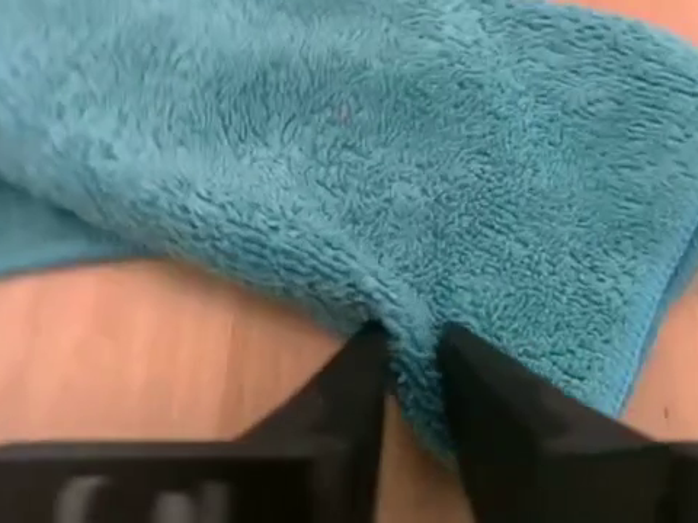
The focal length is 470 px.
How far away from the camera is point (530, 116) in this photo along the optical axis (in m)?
0.12

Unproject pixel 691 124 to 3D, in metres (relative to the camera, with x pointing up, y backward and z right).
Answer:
(0.033, -0.107, 0.082)

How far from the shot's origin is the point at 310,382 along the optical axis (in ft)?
0.25

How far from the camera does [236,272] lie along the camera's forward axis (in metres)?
0.11

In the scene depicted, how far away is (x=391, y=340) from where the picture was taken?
99mm

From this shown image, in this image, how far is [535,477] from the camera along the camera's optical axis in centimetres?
5.8

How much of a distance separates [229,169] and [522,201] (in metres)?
0.07

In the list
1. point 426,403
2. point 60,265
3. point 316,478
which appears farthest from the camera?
point 60,265

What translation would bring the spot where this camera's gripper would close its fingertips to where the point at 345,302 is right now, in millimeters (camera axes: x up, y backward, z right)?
(10, 4, -18)

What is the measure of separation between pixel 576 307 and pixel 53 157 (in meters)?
0.13

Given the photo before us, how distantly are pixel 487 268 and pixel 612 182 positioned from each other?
0.04 metres

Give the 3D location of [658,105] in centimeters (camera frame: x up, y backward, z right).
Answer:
(3.8, -11.0, 7.5)

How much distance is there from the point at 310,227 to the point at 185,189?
0.03 m

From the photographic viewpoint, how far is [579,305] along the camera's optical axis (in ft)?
0.33

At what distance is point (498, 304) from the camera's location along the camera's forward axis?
10.3 centimetres

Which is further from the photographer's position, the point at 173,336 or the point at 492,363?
the point at 173,336

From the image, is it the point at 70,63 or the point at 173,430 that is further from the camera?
the point at 70,63

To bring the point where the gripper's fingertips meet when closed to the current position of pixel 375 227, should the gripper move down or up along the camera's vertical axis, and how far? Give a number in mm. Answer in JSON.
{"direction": "up", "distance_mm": 27}

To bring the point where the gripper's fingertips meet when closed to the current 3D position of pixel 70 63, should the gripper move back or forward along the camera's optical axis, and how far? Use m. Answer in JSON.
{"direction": "forward", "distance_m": 0.020}

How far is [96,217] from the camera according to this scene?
0.12 metres

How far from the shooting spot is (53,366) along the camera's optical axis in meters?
0.11

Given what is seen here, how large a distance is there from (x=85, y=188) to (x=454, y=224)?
0.09 meters

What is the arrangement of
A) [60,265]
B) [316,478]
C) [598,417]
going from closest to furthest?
1. [316,478]
2. [598,417]
3. [60,265]

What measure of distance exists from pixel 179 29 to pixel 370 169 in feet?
0.22

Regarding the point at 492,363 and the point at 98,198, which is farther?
the point at 98,198

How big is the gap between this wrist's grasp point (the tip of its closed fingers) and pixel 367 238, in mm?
27

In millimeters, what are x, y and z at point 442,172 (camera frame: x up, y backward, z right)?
(22, -114, 23)
